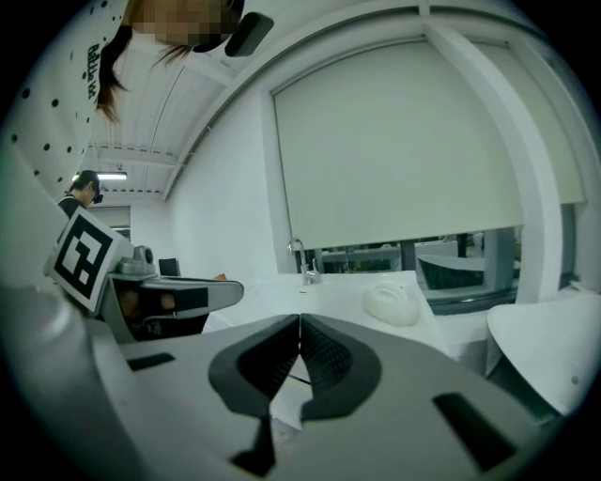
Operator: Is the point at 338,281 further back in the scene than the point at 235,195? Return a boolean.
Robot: false
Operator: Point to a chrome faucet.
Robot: 306,275
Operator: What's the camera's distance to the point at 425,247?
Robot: 135.9cm
